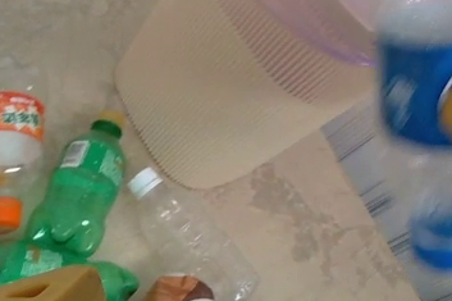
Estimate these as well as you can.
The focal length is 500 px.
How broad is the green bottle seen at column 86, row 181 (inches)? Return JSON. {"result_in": 2.3}
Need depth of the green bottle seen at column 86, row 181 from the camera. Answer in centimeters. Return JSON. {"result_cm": 43.5}
